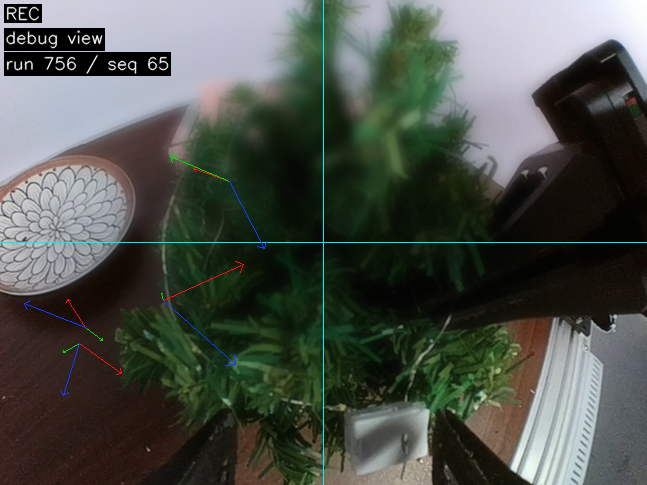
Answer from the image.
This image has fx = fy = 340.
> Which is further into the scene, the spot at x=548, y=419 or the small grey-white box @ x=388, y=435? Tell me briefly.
The spot at x=548, y=419, I'd say.
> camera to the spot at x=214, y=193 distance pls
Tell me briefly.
5.5 in from the camera.
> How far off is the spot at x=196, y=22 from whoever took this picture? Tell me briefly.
Close to 18.1 in.
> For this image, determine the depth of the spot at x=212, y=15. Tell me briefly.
Depth: 18.6 in.
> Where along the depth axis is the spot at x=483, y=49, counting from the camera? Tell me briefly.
I'd estimate 22.7 in.
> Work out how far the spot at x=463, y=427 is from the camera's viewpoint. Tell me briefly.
Looks like 3.0 in.
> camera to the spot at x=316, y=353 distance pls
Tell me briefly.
Depth: 3.6 in.
